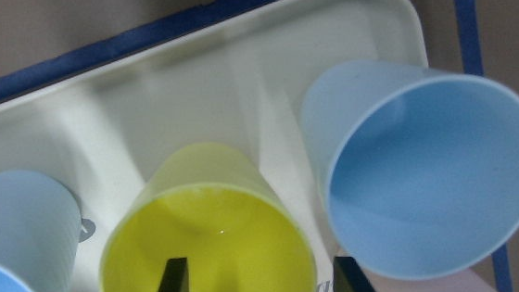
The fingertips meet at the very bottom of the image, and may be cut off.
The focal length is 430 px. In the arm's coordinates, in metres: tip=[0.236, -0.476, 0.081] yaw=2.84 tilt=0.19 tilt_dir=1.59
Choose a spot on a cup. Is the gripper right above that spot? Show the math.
Cup: at (208, 209)
Going straight down, the gripper lands at: (244, 204)
Gap right in the image ≈ -0.017 m
Gap up in the image ≈ -0.004 m
Image right, in the arm's axes = (cos(yaw), sin(yaw)) = (cos(2.84), sin(2.84)) = (-0.955, 0.297)
Image up, in the arm's axes = (-sin(yaw), cos(yaw)) = (-0.297, -0.955)
Move = gap right * image right + gap up * image up = -0.017 * (-0.955, 0.297) + (-0.004) * (-0.297, -0.955) = (0.017, -0.001) m
New position = tip + move = (0.236, -0.476) + (0.017, -0.001) = (0.253, -0.477) m
Distance to move = sqrt(0.017^2 + (-0.001)^2) = 0.017 m
Lined up (within 0.02 m)? 0.017 < 0.02, so yes
